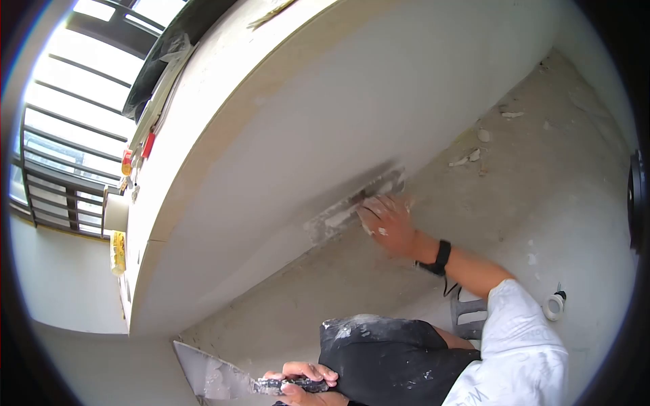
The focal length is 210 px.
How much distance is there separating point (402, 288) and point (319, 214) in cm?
37.1

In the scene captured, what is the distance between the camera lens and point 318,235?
1.299ft

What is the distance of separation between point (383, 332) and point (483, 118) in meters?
0.645

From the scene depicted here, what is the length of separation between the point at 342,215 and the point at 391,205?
0.096m

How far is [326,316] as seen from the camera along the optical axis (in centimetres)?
65.2

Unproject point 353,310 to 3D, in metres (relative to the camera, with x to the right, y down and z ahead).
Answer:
(0.085, 0.355, 0.608)

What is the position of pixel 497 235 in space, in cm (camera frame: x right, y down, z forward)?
(47.7, 9.5, 43.0)

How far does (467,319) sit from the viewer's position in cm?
37.9

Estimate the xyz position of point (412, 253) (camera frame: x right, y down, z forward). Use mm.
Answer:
(160, 98, 360)

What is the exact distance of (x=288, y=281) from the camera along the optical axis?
0.725 metres

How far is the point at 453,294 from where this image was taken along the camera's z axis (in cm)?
44.5

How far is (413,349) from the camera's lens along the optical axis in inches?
8.33

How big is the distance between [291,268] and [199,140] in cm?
65.0

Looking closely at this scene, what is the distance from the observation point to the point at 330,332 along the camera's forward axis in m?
0.274

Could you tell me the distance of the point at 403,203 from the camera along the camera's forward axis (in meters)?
0.353

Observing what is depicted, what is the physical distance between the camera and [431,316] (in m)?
0.488
